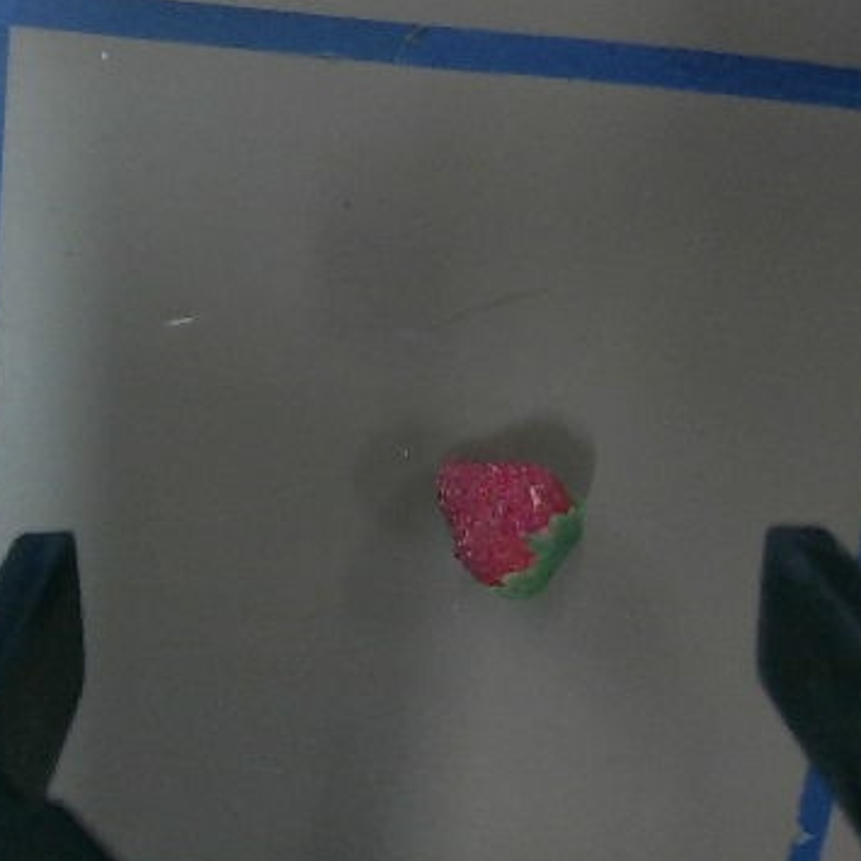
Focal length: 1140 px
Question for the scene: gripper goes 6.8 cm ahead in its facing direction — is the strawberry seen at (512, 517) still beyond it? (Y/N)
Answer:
Y
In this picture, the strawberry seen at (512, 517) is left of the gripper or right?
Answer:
right
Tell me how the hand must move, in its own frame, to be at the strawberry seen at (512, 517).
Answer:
2.8 cm to the right, then 3.8 cm down, then 10.4 cm forward
